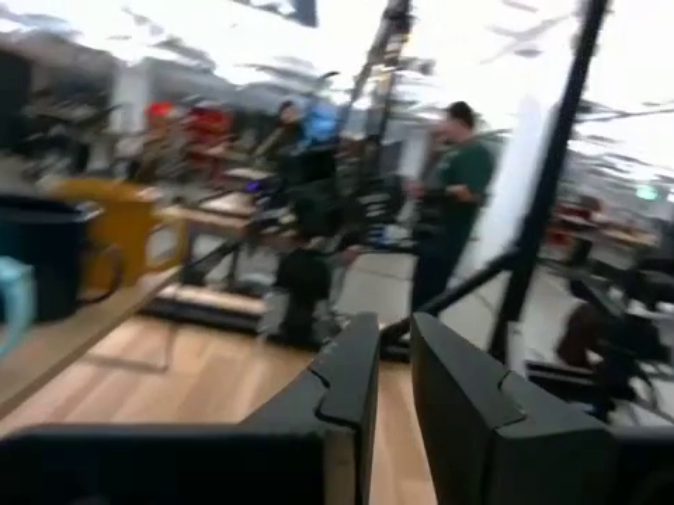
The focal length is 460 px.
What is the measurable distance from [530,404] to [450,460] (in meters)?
0.02

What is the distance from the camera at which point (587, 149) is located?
4.43 meters

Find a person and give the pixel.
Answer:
(454,155)

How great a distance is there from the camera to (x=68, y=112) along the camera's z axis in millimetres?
5035

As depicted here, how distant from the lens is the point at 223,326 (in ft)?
2.61

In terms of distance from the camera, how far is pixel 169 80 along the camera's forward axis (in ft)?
16.20

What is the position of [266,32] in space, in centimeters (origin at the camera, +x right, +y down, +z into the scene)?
(-73.8, -230.5, 481.9)

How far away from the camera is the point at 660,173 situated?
424.5cm

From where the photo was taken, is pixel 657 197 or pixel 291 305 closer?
pixel 291 305

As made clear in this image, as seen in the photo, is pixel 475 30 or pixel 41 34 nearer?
pixel 475 30

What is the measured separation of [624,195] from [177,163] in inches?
184.62

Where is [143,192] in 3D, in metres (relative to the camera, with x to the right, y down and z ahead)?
(-0.215, -0.067, 0.519)

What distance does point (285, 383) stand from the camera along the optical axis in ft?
2.15

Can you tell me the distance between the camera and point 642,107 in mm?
4204

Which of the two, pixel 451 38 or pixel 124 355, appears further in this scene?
pixel 451 38

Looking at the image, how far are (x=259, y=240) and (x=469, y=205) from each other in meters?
0.90

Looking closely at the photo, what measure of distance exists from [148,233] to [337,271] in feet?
1.21

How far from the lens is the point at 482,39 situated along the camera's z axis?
451.9cm
